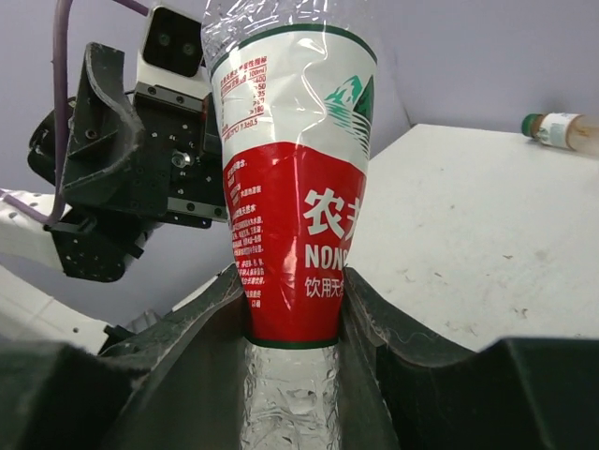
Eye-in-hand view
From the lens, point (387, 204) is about 76.0 cm away.
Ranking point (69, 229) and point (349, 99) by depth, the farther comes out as point (69, 229).
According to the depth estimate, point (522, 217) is 57.5 cm from the camera.
